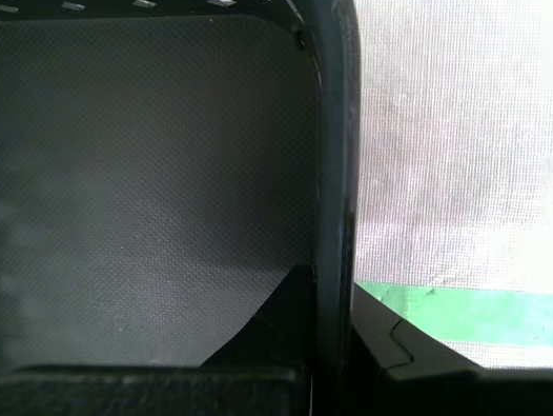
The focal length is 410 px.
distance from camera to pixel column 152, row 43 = 5 in.
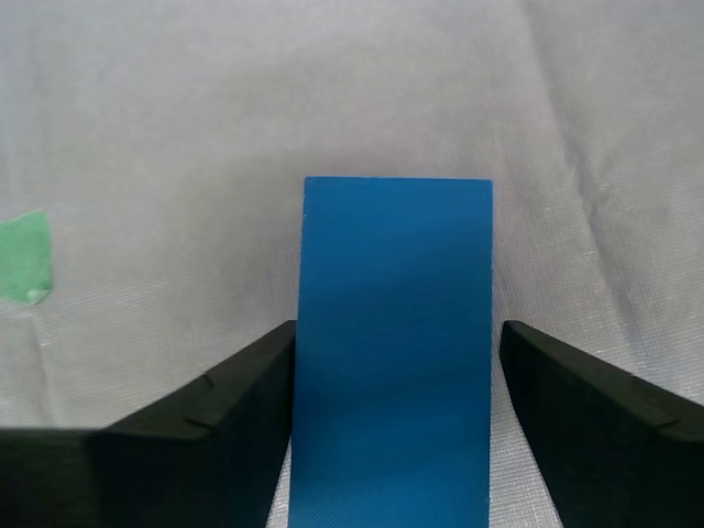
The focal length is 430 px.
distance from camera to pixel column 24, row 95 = 5 in.
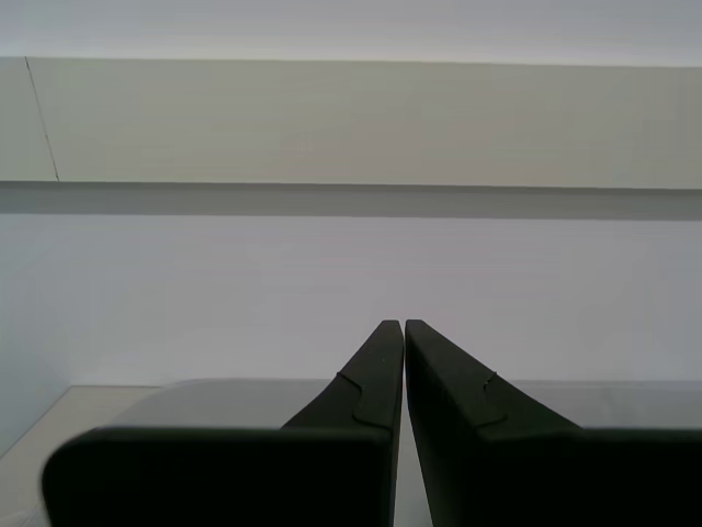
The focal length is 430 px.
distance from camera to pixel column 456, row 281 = 21 in.
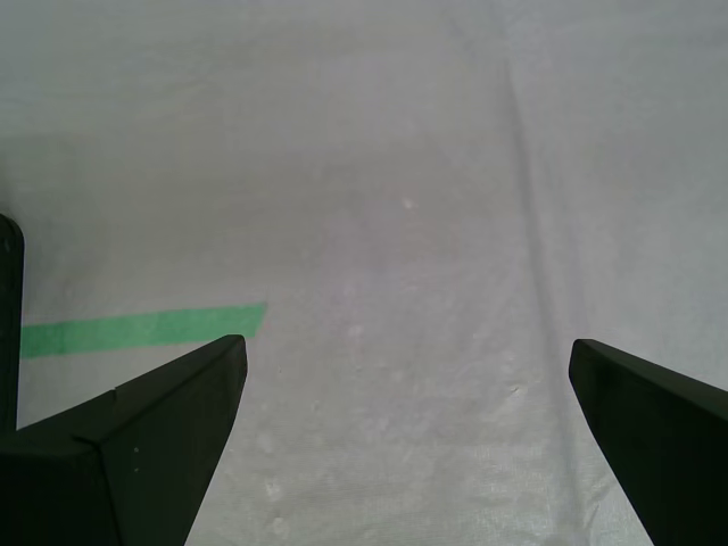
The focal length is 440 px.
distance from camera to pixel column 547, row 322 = 10 in.
